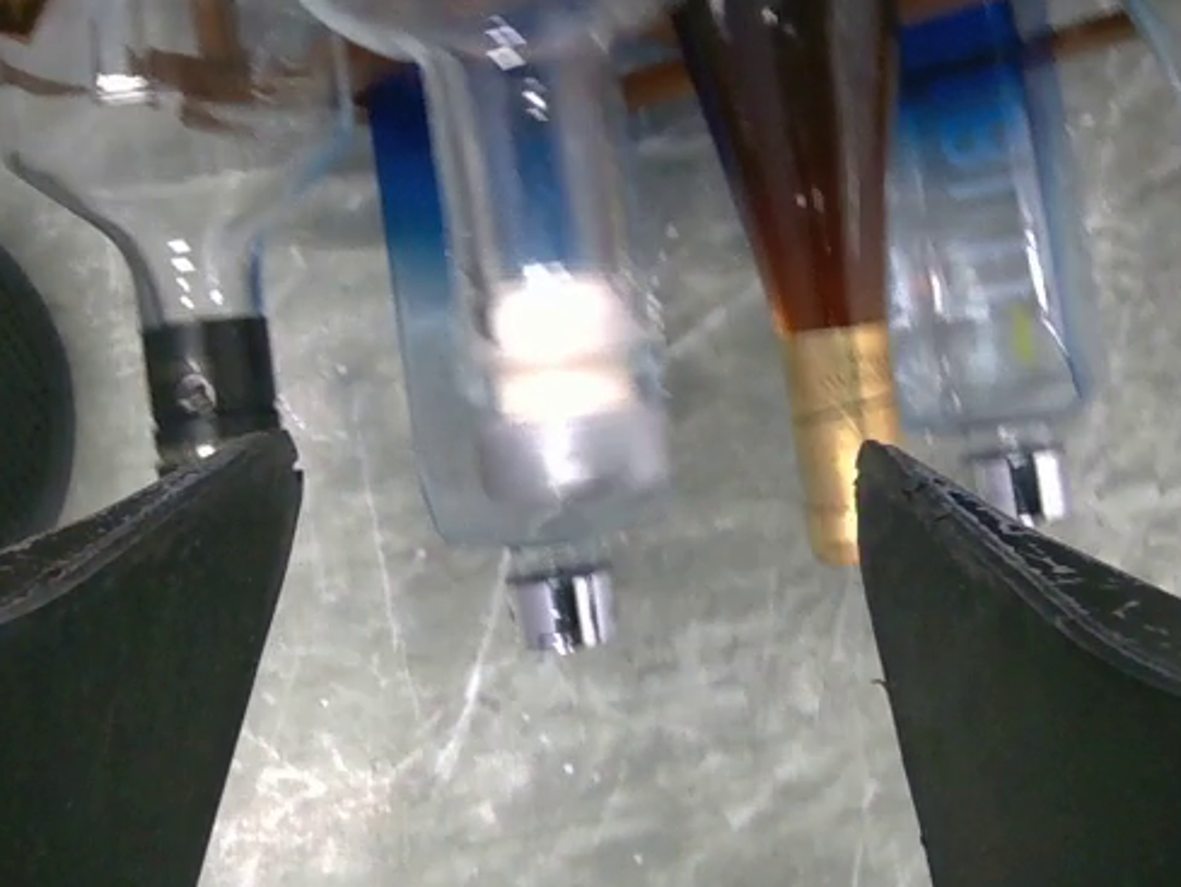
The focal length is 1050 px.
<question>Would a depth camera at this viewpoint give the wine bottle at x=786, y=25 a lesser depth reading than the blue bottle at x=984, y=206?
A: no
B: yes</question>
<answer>B</answer>
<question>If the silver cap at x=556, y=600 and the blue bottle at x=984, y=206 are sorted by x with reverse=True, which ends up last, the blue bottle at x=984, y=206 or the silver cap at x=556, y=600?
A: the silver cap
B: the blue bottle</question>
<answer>A</answer>
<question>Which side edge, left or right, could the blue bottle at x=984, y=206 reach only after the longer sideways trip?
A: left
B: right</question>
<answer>A</answer>
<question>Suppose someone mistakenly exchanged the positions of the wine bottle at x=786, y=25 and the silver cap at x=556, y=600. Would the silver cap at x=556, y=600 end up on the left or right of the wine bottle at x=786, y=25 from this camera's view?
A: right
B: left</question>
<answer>A</answer>
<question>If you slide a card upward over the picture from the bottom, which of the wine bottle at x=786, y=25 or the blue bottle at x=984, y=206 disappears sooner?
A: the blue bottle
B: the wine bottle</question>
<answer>A</answer>
